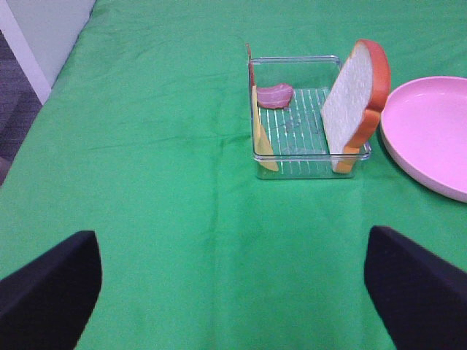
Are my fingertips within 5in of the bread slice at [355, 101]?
No.

